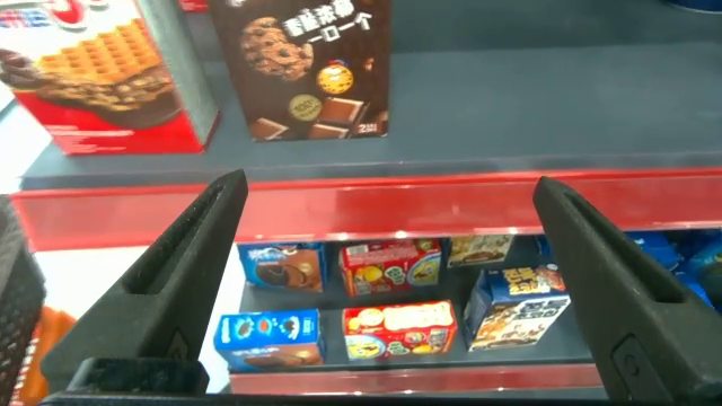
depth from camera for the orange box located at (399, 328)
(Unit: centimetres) about 46 cm
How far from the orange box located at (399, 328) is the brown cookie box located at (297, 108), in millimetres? about 326 mm
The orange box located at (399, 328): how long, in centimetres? about 14 cm
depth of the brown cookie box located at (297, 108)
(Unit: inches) about 9 in
